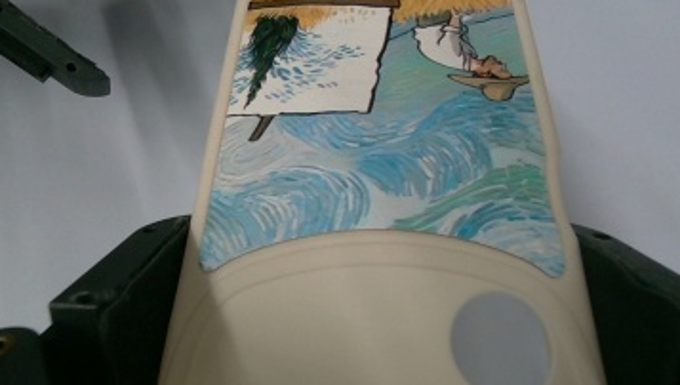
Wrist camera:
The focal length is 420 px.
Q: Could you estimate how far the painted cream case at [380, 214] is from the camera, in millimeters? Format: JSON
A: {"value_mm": 72}
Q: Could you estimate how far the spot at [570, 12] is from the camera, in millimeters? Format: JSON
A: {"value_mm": 214}
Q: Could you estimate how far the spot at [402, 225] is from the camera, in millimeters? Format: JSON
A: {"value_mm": 71}
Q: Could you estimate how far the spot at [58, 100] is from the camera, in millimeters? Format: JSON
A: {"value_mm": 243}
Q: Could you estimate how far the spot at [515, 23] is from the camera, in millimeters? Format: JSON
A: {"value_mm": 91}
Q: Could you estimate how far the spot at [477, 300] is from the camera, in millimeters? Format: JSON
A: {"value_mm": 65}
